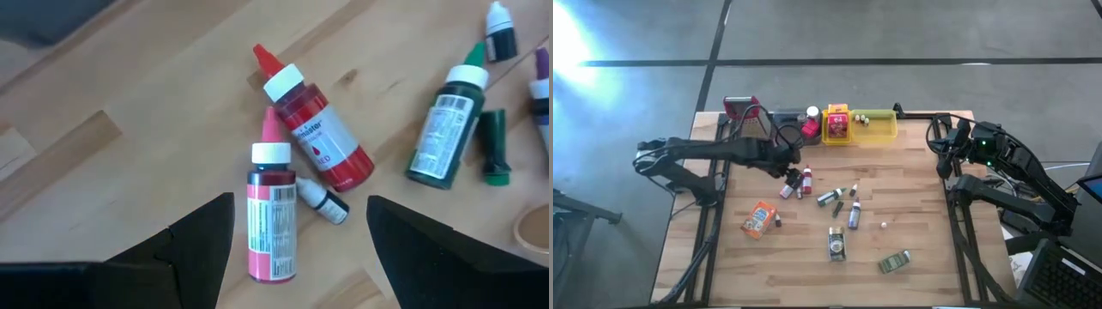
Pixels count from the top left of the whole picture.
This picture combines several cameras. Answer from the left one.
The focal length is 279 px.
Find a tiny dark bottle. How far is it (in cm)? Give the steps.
Position in the image: (326, 204)
Opposite edges: (313, 209), (327, 189)
Size in pixels = sqrt((327 - 313)^2 + (209 - 189)^2) = 24 px
Real size ≈ 1.8 cm
Depth = focal length * real size / size in pixels = 279 * 1.8 / 24 = 20.9 cm
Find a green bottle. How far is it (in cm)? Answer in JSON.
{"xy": [446, 129], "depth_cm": 20.4}
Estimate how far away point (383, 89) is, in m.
0.23
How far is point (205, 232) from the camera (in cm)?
7.4
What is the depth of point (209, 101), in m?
0.21
